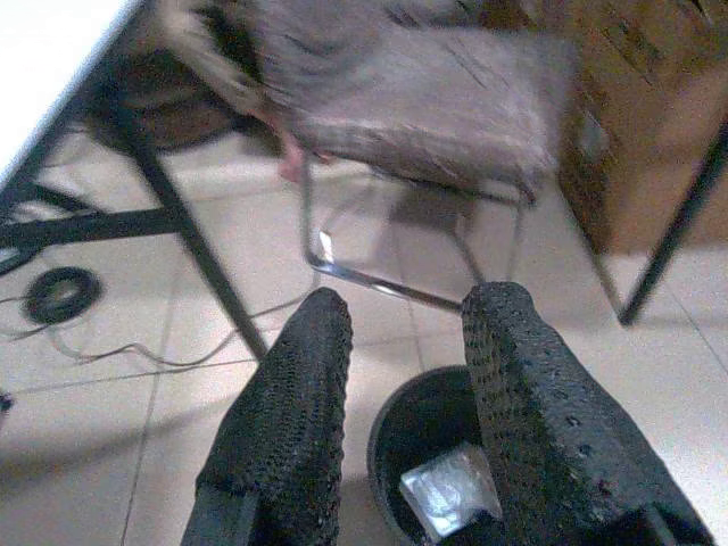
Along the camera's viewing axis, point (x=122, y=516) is 31 inches out.
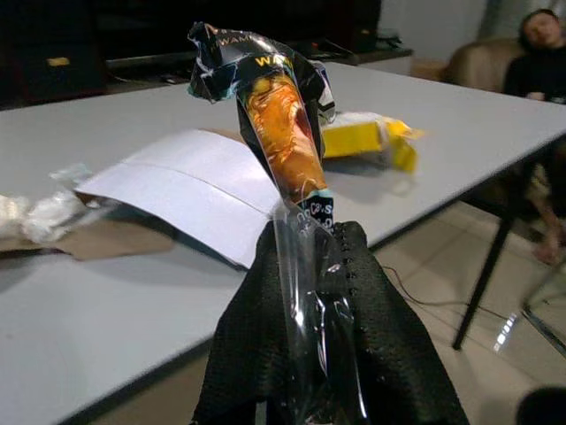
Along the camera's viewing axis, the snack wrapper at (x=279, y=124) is 4 inches out.
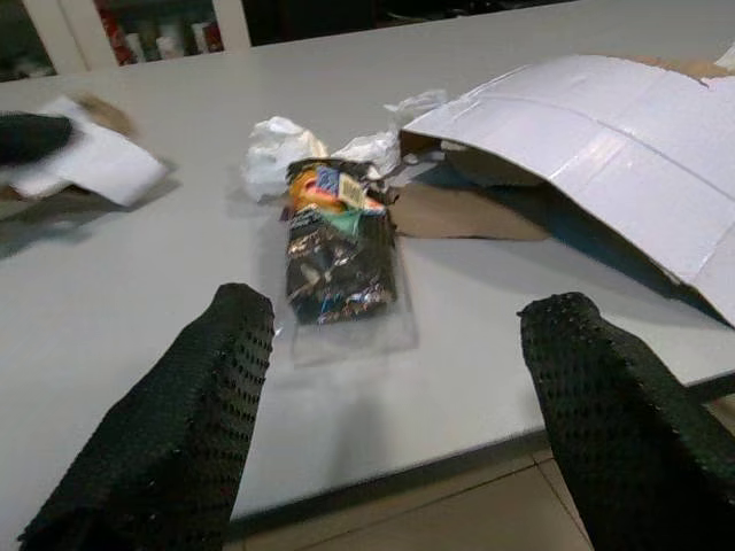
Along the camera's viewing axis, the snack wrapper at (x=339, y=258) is 8 inches out.
